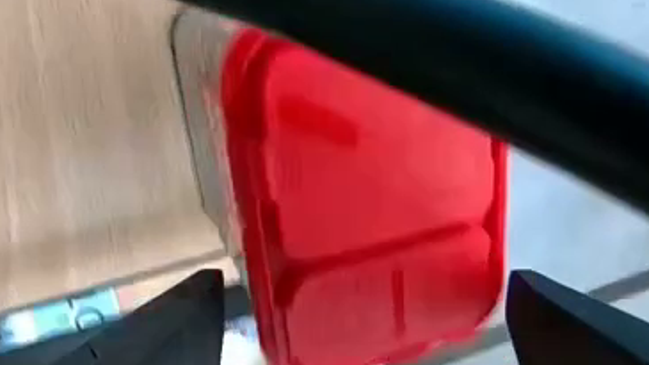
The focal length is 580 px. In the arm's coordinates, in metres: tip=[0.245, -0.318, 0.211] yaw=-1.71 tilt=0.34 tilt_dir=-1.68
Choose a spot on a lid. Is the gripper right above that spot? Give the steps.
Lid: pixel (368, 177)
Spot straight below the gripper: (369, 292)
Offset right in the image ≈ -0.005 m
Offset up in the image ≈ 0.027 m
Image right, in the arm's axes = (cos(yaw), sin(yaw)) = (cos(-1.71), sin(-1.71)) = (-0.139, -0.990)
Image up, in the arm's axes = (-sin(yaw), cos(yaw)) = (0.990, -0.139)
Move = offset right · image right + offset up · image up = -0.005 · (-0.139, -0.990) + 0.027 · (0.990, -0.139) = (0.027, 0.001) m
New position = tip + move = (0.245, -0.318) + (0.027, 0.001) = (0.272, -0.317) m
Length of the move = √(0.027² + 0.001²) = 0.027 m
Lined up (within 0.02 m)? 0.027 ≥ 0.02, so no
